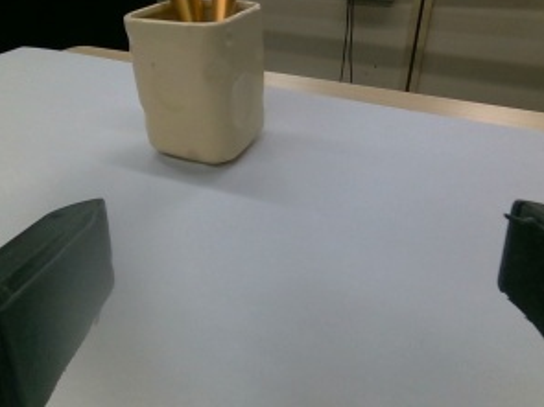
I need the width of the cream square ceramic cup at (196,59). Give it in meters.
about 0.094m
